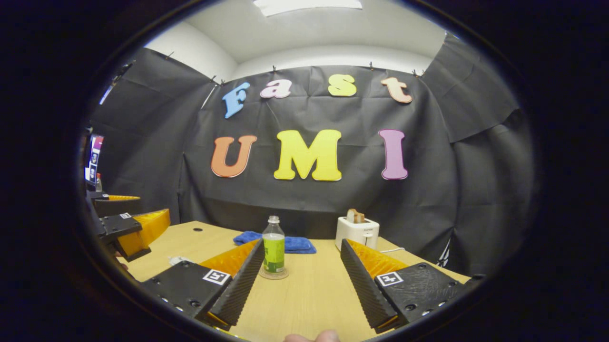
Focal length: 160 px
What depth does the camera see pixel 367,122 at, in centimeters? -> It's 78.6 cm away.
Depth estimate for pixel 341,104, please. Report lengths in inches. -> I'd estimate 33.7 in.
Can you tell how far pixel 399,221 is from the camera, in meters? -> Approximately 0.638 m.
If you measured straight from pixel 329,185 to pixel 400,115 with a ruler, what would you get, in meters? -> About 0.660 m, straight-line.
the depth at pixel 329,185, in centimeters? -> About 74.2 cm.
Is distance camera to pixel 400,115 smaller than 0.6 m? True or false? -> false
